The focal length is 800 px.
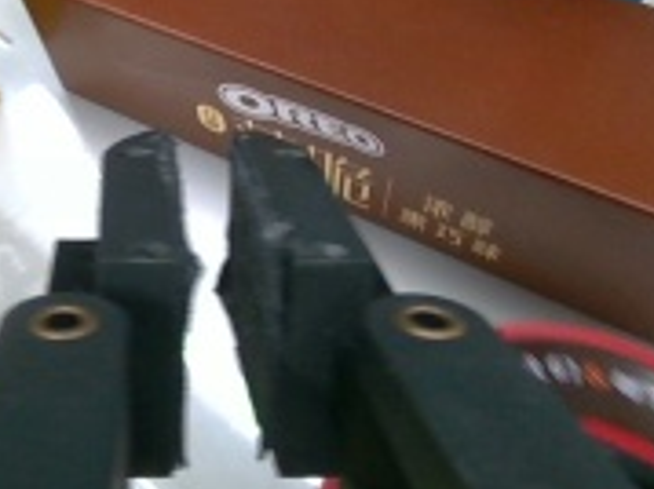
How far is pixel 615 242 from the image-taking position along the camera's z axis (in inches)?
6.89

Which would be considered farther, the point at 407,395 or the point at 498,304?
the point at 498,304

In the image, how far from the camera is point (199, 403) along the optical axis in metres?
0.194

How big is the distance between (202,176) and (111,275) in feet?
0.493

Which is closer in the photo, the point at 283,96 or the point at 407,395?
the point at 407,395

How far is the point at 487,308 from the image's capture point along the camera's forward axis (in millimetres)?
209

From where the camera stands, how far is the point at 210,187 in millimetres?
220

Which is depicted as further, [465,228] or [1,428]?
[465,228]

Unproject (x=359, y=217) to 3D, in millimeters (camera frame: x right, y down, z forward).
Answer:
(8, -7, 215)

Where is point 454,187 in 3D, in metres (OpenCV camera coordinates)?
(0.027, -0.013, 0.182)

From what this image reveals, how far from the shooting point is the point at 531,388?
2.68 inches

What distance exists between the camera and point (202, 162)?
8.79 inches

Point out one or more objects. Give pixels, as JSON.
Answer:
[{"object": "red-lidded jar", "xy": [633, 399]}]

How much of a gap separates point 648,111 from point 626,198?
20 mm

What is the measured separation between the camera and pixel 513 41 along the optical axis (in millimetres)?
176

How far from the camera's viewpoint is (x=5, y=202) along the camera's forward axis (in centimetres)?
21.3

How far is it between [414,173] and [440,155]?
11 millimetres
